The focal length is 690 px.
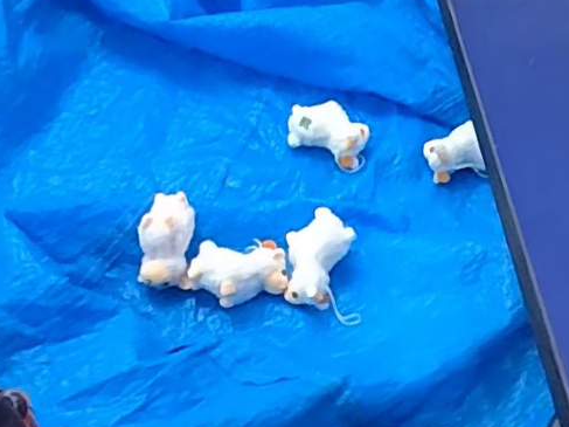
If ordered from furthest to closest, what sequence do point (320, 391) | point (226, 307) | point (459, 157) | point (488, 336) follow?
point (459, 157) → point (226, 307) → point (488, 336) → point (320, 391)

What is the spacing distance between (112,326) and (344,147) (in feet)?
1.428

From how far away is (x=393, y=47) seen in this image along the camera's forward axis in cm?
109.2

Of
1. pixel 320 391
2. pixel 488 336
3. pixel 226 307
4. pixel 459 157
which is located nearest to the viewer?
pixel 320 391

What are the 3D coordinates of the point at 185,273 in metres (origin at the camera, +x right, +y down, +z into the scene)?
(-0.128, 0.077, 0.891)

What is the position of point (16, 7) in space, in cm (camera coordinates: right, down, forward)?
(-39.5, -30.4, 101.6)

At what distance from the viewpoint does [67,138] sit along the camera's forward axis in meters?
1.030

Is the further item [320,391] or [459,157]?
[459,157]

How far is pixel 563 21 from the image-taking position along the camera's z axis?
0.466 metres

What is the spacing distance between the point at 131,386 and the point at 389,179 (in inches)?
19.74

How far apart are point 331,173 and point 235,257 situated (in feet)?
0.736

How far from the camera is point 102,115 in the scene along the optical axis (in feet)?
3.481

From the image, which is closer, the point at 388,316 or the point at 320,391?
the point at 320,391

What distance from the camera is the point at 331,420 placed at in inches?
29.23

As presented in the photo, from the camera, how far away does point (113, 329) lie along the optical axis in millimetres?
791

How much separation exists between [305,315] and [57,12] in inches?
23.80

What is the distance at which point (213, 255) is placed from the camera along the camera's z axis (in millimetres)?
891

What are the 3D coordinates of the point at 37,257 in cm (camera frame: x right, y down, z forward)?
(-28.3, 5.1, 79.6)

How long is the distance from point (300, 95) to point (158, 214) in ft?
1.116

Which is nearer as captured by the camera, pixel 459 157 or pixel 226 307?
pixel 226 307

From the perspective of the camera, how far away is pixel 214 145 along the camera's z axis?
1.054 metres

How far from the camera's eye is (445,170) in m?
1.036

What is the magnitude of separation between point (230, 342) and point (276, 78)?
45.7 centimetres
